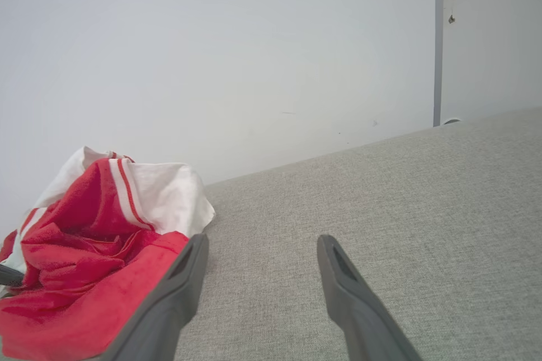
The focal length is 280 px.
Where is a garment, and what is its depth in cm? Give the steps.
Position in the image: (86, 261)
Edge pixels: (5, 355), (161, 164)
Size in pixels = √((161 - 5)² + (355 - 164)²) = 247 px
Physical size ≈ 18.7 cm
Depth = focal length · physical size / size in pixels = 280 · 18.7 / 247 = 21.2 cm
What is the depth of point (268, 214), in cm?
26.8
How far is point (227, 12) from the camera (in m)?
0.434
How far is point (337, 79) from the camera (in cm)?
47.4
